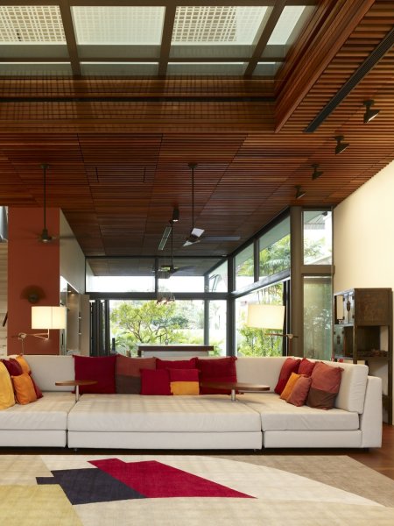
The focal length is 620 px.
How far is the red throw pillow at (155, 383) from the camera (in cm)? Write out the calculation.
Opposite edges: (140, 382), (170, 382)
Physical size ≈ 32.3 cm
Apparent size = 170 - 140 = 30 px
Depth = focal length · physical size / apparent size = 620 · 32.3 / 30 = 667.5 cm
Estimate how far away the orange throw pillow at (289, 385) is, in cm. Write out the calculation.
Opposite edges: (297, 373), (282, 399)
Physical size ≈ 31.1 cm
Apparent size = √((297 - 282)² + (399 - 373)²) = 30 px
Depth = focal length · physical size / apparent size = 620 · 31.1 / 30 = 642.7 cm
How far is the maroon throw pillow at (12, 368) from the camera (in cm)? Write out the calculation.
Opposite edges: (0, 360), (22, 372)
Physical size ≈ 26.5 cm
Apparent size = √((22 - 0)² + (372 - 360)²) = 25 px
Depth = focal length · physical size / apparent size = 620 · 26.5 / 25 = 657.2 cm
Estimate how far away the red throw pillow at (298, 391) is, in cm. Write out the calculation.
Opposite edges: (305, 376), (294, 405)
Physical size ≈ 30.6 cm
Apparent size = √((305 - 294)² + (405 - 376)²) = 31 px
Depth = focal length · physical size / apparent size = 620 · 30.6 / 31 = 612.0 cm
